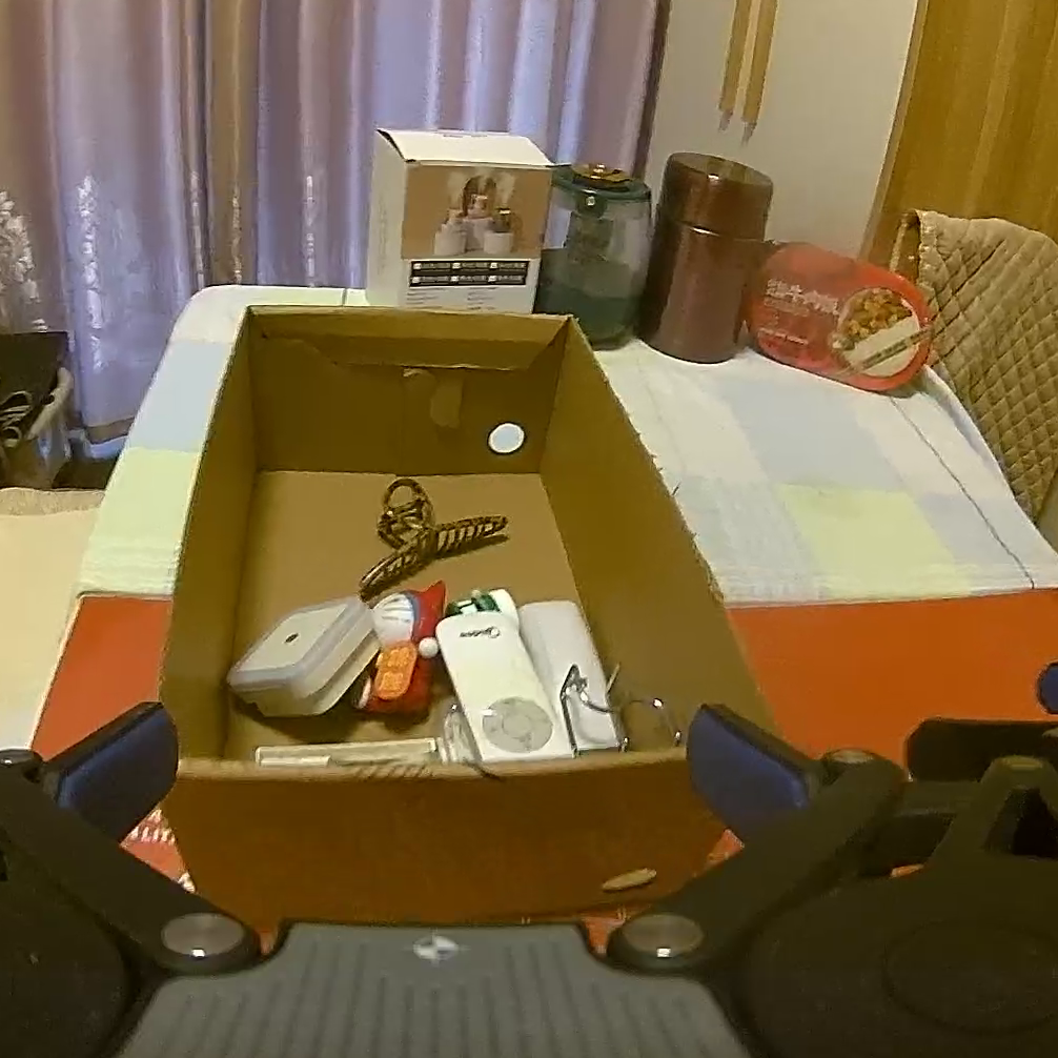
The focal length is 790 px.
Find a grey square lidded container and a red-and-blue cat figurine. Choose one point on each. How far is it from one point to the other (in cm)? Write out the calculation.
Grey square lidded container: pixel (303, 656), depth ≈ 35.3 cm
Red-and-blue cat figurine: pixel (405, 643), depth ≈ 38.7 cm
Difference across the image ≈ 4.6 cm
Depth difference = 38.7 − 35.3 = 3.4 cm
Total distance = √(difference across the image² + depth difference²) = √(4.6² + 3.4²) = 5.7 cm
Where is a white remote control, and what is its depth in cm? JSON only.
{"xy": [494, 693], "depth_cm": 35.9}
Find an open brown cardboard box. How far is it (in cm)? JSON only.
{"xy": [455, 830], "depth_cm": 24.9}
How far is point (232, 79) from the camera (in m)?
1.265
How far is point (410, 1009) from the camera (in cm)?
5.2
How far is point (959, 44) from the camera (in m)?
0.621
